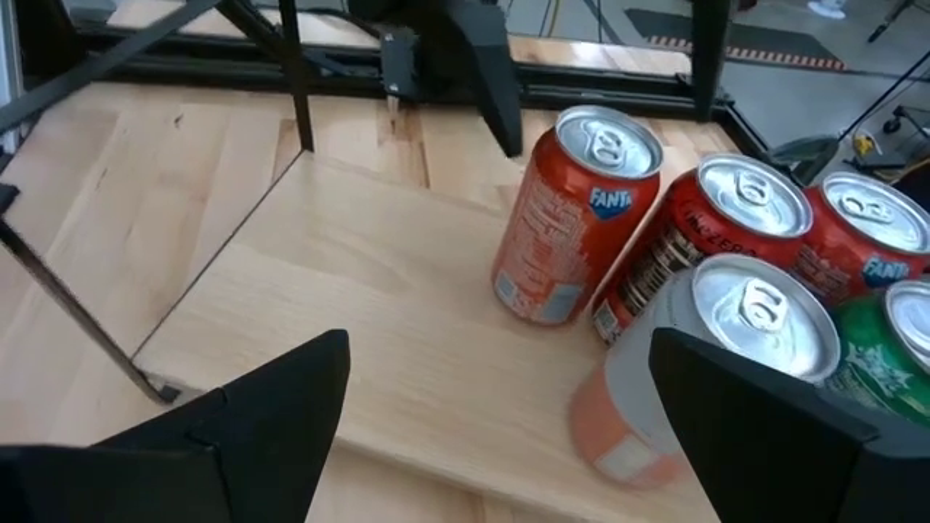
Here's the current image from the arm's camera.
Tell me how wide the orange Fanta can at <571, 220> is. (Unit: centimetres) No need to be exact.
Answer: roughly 6 centimetres
Please, the length of the orange Fanta can at <571, 220>? (Unit: centimetres) No need to be exact.
Answer: roughly 13 centimetres
Please tell me whether the green can at <906, 349> or the dark red can at <715, 238> is farther from the camera.
Answer: the dark red can
Please tell me the depth of the silver-pink can at <640, 385> as seen from the camera. (Unit: centimetres) No need to be exact.
Answer: roughly 20 centimetres
What's the z-distance of the orange Fanta can at <571, 220> from the camera? (Unit: centimetres) No need to be exact.
Answer: roughly 23 centimetres
